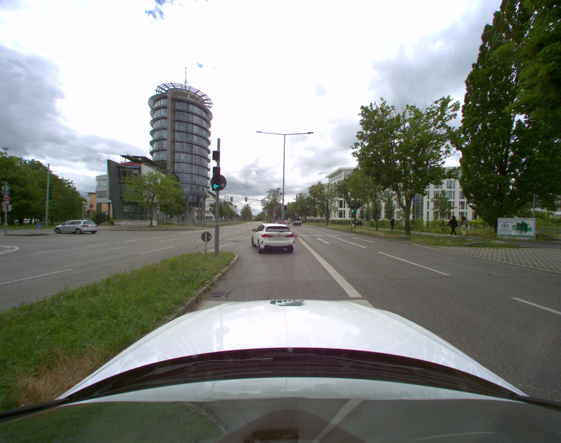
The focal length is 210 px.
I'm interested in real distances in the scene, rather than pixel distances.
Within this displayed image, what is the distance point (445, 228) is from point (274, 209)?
34.8 metres

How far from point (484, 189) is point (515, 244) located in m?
7.28

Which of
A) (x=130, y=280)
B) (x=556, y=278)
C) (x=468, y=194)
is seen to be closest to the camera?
(x=130, y=280)

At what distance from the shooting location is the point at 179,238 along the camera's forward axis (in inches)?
814

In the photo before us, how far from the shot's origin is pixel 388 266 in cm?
715

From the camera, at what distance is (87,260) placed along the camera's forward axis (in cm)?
886

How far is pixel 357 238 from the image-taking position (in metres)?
17.5

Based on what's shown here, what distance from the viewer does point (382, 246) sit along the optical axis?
12.3m

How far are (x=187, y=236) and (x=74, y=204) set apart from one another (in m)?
26.8

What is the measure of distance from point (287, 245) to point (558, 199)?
935 inches

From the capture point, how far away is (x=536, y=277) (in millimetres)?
5458

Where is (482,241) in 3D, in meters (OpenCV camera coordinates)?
(10.90, 1.17, 11.56)

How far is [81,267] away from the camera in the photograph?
24.8 ft

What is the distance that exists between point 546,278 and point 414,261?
10.0ft

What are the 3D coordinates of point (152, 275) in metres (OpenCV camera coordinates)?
(-3.25, 1.35, 5.19)

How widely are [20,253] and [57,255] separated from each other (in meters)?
3.23

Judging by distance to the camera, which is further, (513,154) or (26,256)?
(513,154)

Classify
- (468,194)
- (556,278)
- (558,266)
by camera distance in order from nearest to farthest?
1. (556,278)
2. (558,266)
3. (468,194)

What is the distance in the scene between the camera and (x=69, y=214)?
35.6m

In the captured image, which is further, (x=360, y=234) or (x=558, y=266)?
(x=360, y=234)

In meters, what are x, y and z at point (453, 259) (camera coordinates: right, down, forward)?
(6.44, 1.48, 8.01)

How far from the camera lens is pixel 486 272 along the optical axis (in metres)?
6.13

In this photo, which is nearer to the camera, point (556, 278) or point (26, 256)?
point (556, 278)
